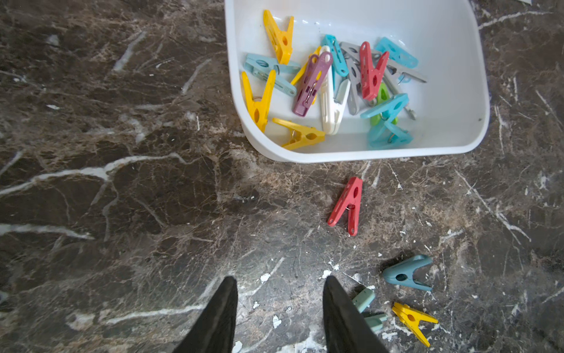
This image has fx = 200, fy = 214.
Moving the short yellow peg at column 410, row 316 toward the red clothespin at column 349, row 200: up or down, as seen in the picture? -> up
would sliding the short yellow peg at column 410, row 316 to the right take it further from the gripper? -> Yes
From the camera's viewpoint, is the red clothespin at column 349, row 200 to the left of the gripper? -> No
If the camera-carrying gripper advances 11 centimeters, do the fingertips stop short of the point even with the short yellow peg at column 410, row 316? -> No
Does 6 centimeters of forward motion undershoot the red clothespin at column 349, row 200, in terms of where the gripper's fingertips end up? -> Yes
